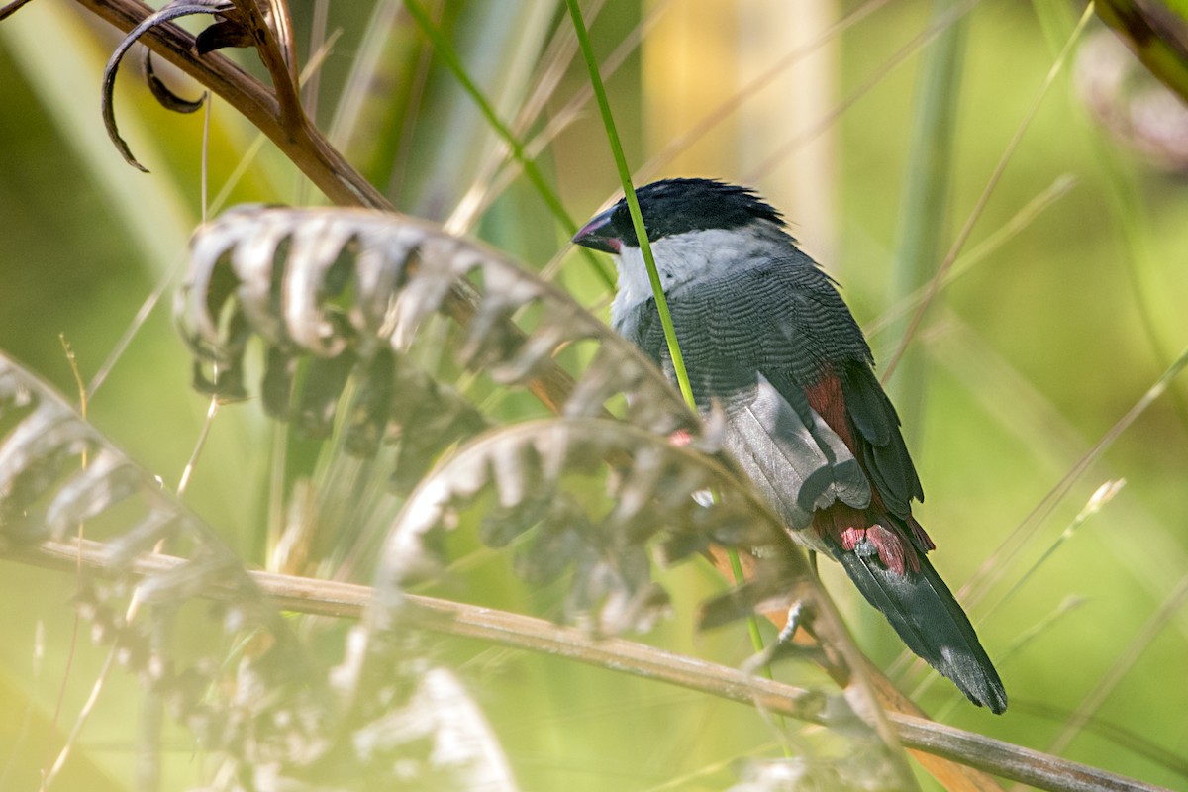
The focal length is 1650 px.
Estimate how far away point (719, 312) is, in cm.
27.3
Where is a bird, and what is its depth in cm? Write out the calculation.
Location: (791, 397)
Edge pixels: (648, 188), (1000, 710)
Apparent size = sqrt((1000 - 648)**2 + (710 - 188)**2) = 630 px
Physical size ~ 9.9 cm
Depth = focal length * physical size / apparent size = 1650 * 9.9 / 630 = 25.9 cm
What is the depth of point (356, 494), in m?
0.244
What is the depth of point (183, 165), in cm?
28.0
